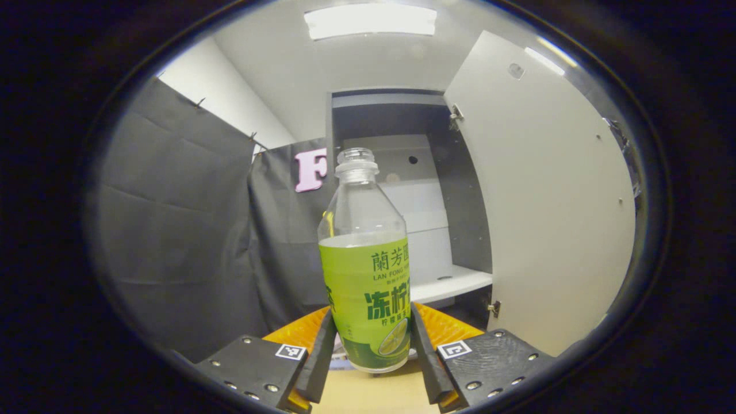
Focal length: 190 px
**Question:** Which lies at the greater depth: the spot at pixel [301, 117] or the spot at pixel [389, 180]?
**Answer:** The spot at pixel [301, 117]

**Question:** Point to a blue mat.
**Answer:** No blue mat in view

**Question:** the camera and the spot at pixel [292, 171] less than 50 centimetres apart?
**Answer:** No

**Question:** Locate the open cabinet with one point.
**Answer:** [402, 190]

